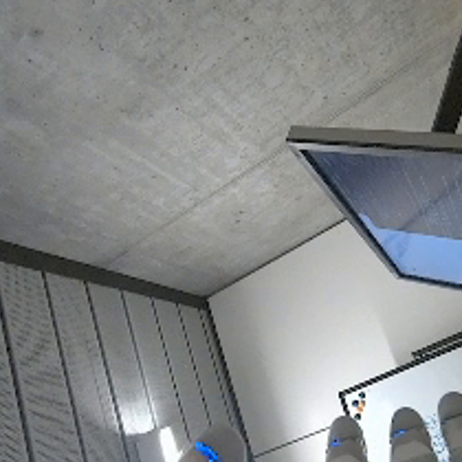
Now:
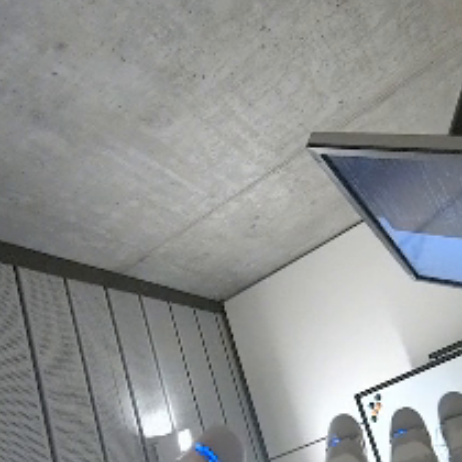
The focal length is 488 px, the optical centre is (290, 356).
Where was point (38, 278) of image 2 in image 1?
[15, 271]
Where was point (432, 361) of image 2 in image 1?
[416, 359]
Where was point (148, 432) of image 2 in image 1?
[129, 430]
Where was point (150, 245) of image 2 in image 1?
[132, 239]
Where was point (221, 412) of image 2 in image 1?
[204, 410]
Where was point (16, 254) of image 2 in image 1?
out of view
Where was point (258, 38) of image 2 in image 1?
[241, 30]
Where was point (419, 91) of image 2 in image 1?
[405, 87]
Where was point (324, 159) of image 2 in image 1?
[304, 154]
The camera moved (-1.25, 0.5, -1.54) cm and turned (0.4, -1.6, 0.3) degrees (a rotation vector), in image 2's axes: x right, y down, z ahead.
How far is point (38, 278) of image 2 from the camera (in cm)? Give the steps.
Match in image 1: (15, 271)
Lens distortion: small, but non-square pixels can throw off triangulation
Depth: about 175.4 cm
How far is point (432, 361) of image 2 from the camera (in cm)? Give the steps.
Match in image 1: (416, 359)
Lens distortion: small
Corrected for the turn = (416, 359) rotated by (-0.4, 1.6, -0.3) degrees = (431, 362)
Shift in x = 431 - 432 = -1 px, too small to triangulate
Depth: about 202.1 cm
